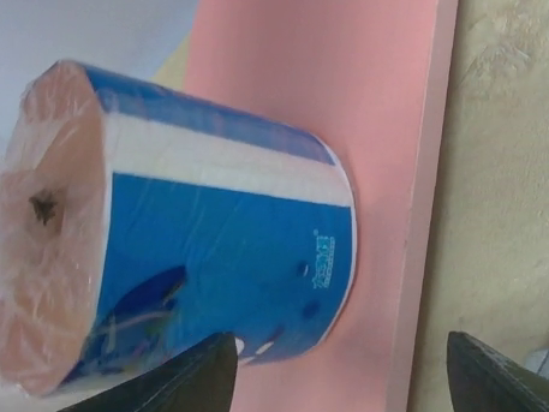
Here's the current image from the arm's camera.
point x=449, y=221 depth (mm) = 212
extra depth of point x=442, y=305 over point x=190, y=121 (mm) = 36
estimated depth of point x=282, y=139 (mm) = 202
